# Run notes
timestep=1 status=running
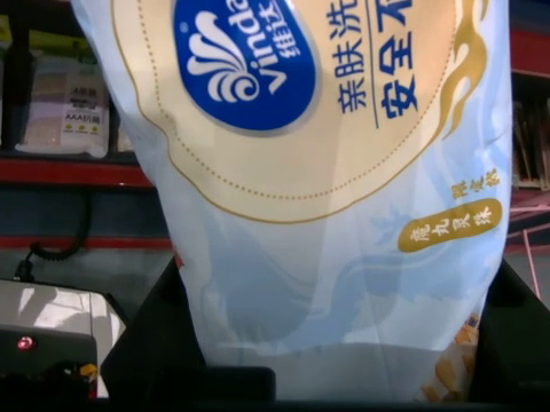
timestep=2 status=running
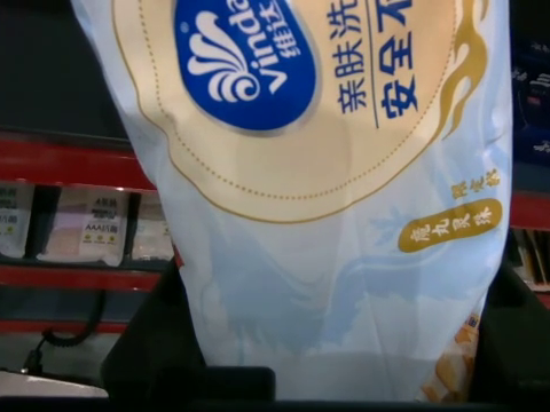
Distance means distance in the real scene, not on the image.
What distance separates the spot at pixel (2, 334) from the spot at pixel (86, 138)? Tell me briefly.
About 100.2 cm.
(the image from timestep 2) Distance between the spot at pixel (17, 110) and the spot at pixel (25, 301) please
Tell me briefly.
Somewhere around 90.5 cm.
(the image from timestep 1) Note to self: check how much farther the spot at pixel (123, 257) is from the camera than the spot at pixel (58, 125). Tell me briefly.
Roughly 42.9 cm.
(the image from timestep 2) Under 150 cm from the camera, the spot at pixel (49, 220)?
Yes
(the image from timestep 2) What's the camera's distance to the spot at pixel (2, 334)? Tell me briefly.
Depth: 103.0 cm.
